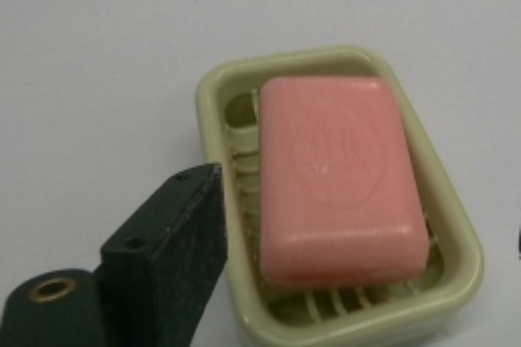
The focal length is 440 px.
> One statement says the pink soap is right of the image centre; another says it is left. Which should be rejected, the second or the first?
The second.
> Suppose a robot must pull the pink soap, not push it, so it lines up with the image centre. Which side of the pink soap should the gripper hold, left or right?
Left.
